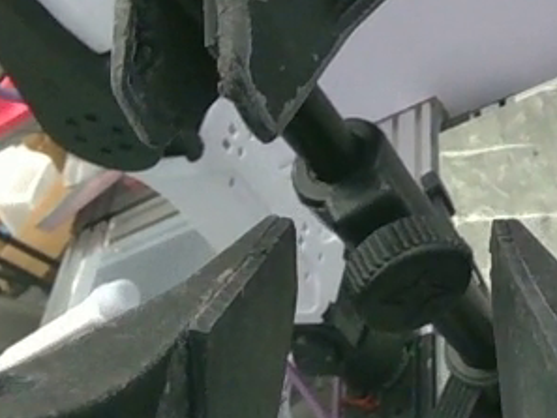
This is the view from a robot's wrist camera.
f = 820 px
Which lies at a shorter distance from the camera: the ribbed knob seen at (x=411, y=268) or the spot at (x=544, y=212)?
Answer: ribbed knob seen at (x=411, y=268)
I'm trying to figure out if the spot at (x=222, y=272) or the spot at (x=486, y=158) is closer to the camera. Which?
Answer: spot at (x=222, y=272)
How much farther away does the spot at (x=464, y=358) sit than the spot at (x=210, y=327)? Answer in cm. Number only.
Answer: 11
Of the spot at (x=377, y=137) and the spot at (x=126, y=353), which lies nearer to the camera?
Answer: spot at (x=126, y=353)
